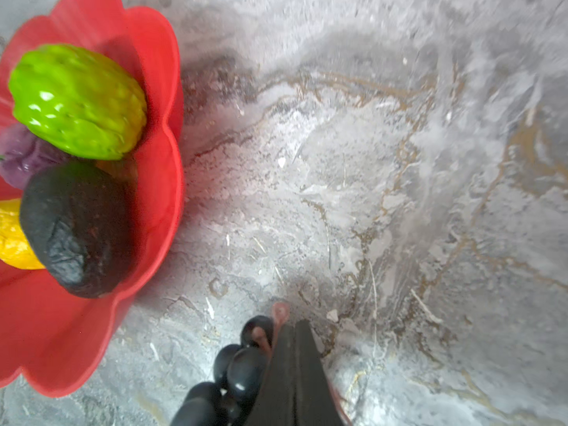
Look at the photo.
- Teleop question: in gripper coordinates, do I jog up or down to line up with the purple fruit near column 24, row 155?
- up
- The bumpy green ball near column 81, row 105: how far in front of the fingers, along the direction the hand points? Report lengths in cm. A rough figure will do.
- about 10 cm
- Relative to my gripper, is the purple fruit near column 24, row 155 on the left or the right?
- left
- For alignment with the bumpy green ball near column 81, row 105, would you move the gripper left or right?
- left
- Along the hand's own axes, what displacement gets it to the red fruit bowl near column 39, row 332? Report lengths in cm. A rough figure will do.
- left 17 cm, down 8 cm and forward 6 cm
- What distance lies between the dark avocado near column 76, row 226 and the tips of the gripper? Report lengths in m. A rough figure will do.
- about 0.15 m
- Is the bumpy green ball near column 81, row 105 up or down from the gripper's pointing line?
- up
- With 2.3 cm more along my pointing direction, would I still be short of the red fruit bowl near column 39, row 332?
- yep
